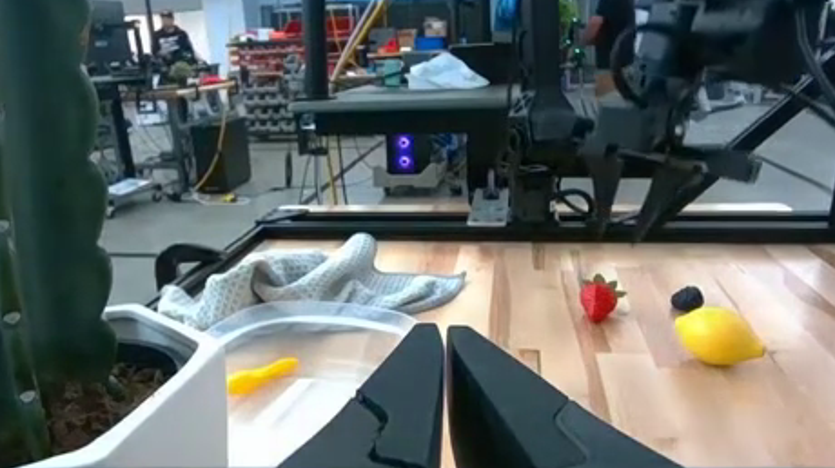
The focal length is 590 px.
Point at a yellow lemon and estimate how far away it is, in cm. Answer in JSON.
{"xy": [717, 334], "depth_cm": 46.9}
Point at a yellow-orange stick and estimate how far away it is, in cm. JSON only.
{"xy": [245, 380], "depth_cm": 47.9}
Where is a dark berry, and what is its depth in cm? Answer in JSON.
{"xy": [681, 294], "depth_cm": 58.3}
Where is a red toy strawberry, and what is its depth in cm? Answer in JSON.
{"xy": [599, 294], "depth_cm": 56.9}
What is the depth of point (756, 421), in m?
0.41
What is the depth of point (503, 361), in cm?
8.7
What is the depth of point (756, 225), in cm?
77.1
